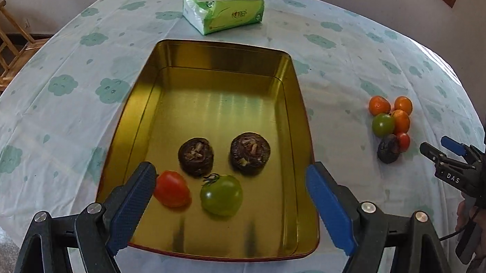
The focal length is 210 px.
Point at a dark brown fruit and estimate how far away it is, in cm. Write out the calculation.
Position in the image: (194, 153)
Endpoints: (180, 163), (213, 152)
Size in the image = √((213 − 180)² + (163 − 152)²) = 35 px
Actual size ≈ 3.4 cm
Depth = focal length × actual size ÷ size in the image = 210 × 3.4 ÷ 35 = 20.4 cm
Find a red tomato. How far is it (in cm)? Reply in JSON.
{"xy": [172, 191], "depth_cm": 16.6}
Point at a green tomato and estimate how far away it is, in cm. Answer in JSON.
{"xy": [221, 196], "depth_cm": 16.5}
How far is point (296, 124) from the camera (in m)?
0.228
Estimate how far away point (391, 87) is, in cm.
33.7
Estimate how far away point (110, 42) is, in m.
0.330
